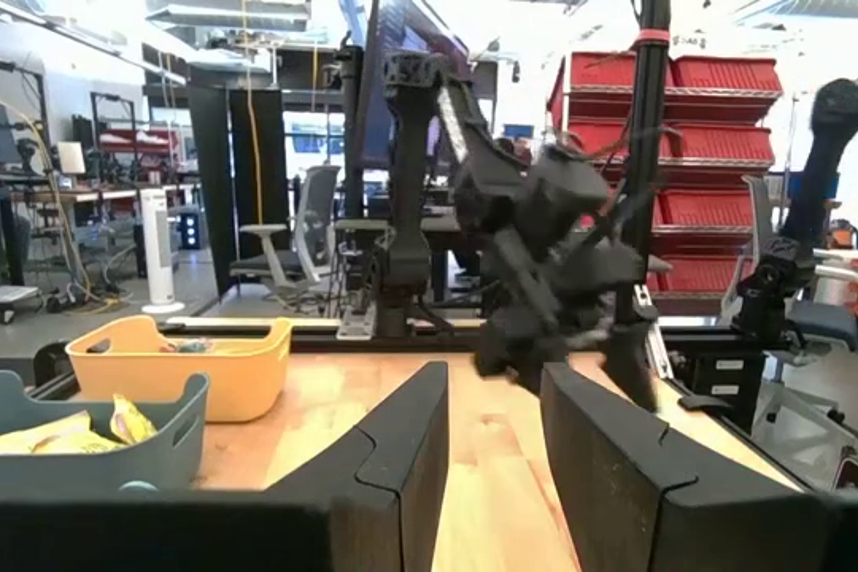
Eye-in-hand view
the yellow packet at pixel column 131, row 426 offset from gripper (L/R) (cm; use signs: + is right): -27
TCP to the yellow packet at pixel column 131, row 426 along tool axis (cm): 25
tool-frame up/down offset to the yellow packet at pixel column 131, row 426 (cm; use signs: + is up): -19
